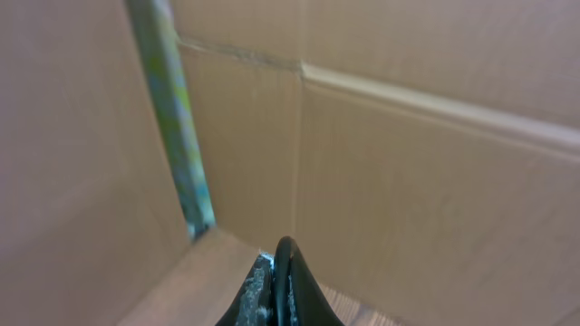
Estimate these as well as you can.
> So which is further, point (x=410, y=179) or point (x=203, y=241)?
It's point (x=203, y=241).
> So which is further, point (x=65, y=237) or point (x=429, y=97)?
It's point (x=65, y=237).
> So which is further, point (x=83, y=104) or point (x=138, y=176)?
It's point (x=138, y=176).
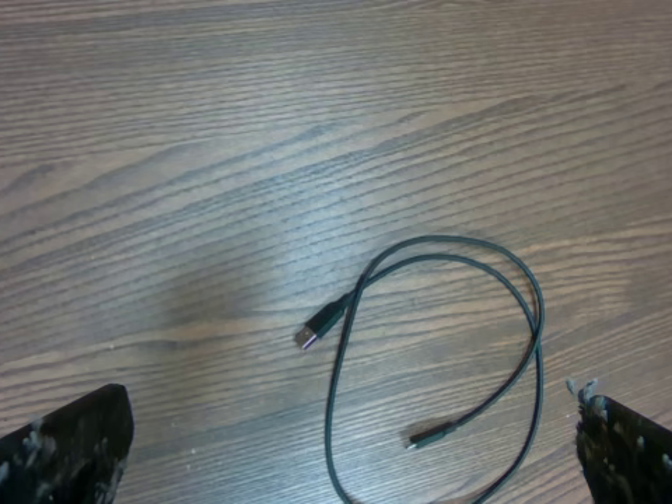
> So which is further, point (x=31, y=342) or point (x=500, y=380)?
It's point (x=500, y=380).
> So which is further, point (x=647, y=252) or point (x=51, y=300)?
It's point (x=647, y=252).
> So which is further, point (x=524, y=212) or point (x=13, y=240)?
It's point (x=524, y=212).
